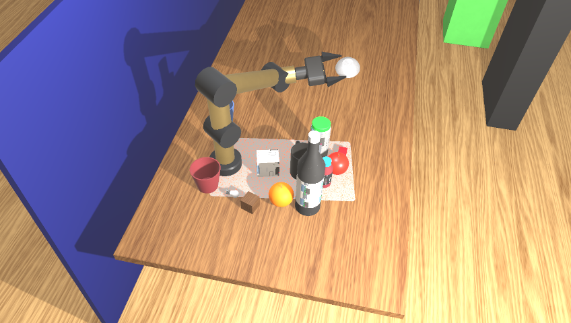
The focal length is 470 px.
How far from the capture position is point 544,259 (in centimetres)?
202.1

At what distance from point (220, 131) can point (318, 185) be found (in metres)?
0.319

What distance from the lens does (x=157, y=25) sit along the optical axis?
1698 mm

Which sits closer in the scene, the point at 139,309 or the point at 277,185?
the point at 277,185

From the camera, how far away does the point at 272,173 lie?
1478mm

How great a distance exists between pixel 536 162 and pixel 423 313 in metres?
1.086

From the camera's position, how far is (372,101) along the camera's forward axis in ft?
5.701

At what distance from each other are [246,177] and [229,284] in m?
0.628

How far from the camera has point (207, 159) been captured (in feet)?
4.694

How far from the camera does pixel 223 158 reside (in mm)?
1448

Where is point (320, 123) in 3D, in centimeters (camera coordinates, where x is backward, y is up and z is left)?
(-144.5, 11.6, -10.6)

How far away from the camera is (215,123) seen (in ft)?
4.390

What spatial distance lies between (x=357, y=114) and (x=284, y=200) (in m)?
0.504

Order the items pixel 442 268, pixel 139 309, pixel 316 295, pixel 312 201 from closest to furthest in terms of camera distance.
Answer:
pixel 316 295
pixel 312 201
pixel 139 309
pixel 442 268

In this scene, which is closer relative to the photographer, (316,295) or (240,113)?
(316,295)

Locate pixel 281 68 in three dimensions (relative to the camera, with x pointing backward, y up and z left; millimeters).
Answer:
(-1645, 322, 15)

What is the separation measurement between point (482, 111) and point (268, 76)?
1598 mm

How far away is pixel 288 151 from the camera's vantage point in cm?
156.2

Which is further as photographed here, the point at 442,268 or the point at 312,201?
the point at 442,268

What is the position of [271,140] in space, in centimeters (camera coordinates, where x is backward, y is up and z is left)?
(-159.1, 6.9, 4.6)

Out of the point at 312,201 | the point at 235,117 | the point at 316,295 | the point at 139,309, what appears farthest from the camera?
the point at 139,309

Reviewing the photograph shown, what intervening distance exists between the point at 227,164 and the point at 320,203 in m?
0.315

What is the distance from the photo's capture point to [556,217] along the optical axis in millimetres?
2170
